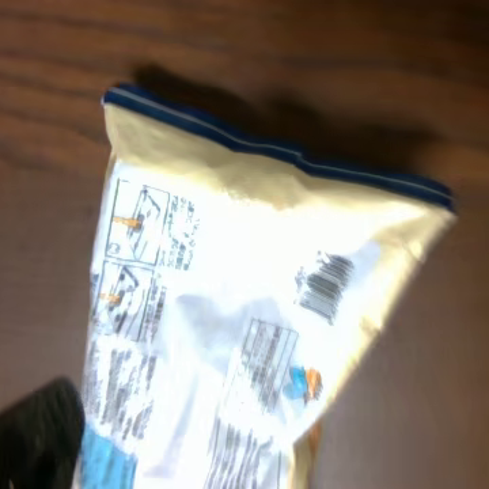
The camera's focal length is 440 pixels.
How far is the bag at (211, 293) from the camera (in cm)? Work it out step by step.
True span ≈ 11.4 cm
Edge pixels: (91, 285), (392, 307)
Apparent span = √((392 − 91)² + (307 − 285)²) = 302 px
Distance = focal length × true span ÷ apparent span = 440 × 11.4 ÷ 302 = 16.6 cm
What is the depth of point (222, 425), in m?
0.184
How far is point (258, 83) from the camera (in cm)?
18.2
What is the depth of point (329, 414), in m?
0.221
